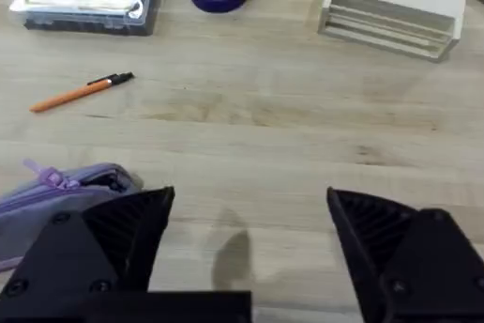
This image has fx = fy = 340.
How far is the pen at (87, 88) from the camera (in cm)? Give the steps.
Real span ≈ 14.9 cm
Endpoints: (29, 109), (132, 73)
Apparent span = sqrt((132 - 29)^2 + (109 - 73)^2) = 109 px
Distance from the camera = focal length * real span / apparent span = 340 * 14.9 / 109 = 46.5 cm
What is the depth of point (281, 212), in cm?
43.0
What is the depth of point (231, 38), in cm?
51.6
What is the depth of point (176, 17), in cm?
52.9
